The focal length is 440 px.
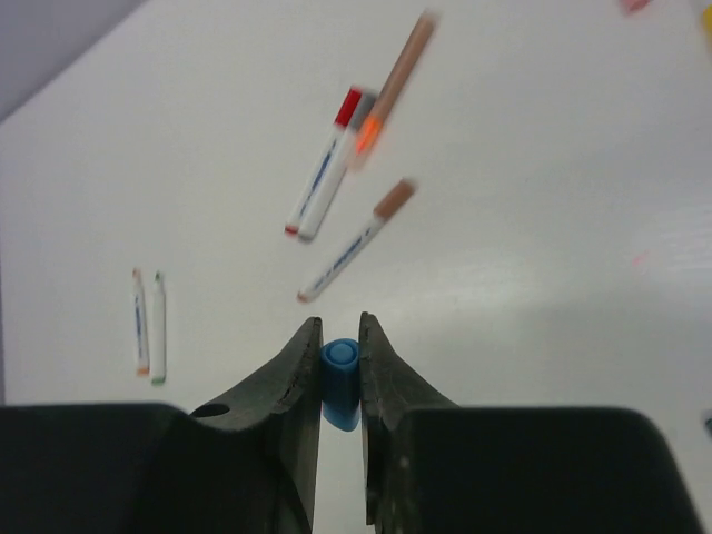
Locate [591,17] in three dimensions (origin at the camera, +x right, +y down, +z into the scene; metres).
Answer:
(0.133, -0.145, 0.248)

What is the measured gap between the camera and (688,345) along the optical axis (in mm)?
217

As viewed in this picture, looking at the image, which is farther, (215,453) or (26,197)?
(26,197)

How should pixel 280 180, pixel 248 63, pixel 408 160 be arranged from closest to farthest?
1. pixel 408 160
2. pixel 280 180
3. pixel 248 63

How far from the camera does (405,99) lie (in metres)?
0.310

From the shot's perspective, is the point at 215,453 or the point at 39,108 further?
the point at 39,108

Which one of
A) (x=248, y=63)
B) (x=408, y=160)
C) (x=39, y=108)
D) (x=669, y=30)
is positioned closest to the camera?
(x=669, y=30)

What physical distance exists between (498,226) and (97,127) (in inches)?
19.88

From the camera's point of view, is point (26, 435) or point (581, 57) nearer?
point (26, 435)

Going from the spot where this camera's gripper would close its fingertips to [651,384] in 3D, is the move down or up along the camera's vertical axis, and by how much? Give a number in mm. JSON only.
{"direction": "down", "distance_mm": 40}

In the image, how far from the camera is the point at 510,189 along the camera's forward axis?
26.9cm

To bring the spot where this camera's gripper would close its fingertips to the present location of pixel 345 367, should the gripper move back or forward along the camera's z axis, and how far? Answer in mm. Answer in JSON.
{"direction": "back", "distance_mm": 31}

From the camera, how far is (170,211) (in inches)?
17.59

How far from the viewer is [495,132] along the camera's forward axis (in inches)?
10.83

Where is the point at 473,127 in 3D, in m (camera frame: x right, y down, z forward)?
(0.074, -0.092, 0.283)

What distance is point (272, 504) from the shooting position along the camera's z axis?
6.4 cm

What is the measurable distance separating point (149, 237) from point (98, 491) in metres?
0.481

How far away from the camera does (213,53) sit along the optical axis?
0.423 meters

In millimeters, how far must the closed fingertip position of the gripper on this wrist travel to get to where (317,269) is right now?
198

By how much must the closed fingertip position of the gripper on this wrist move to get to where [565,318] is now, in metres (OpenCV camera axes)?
(0.123, 0.008, 0.099)

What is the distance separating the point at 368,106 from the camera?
12.47 inches

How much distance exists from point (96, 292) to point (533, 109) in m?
0.502

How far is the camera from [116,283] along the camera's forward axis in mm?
494

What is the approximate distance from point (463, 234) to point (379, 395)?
0.709ft

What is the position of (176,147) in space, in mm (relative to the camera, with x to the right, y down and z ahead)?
(-186, -126, 447)

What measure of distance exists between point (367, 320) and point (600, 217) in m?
0.173

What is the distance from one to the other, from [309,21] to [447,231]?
0.217 meters
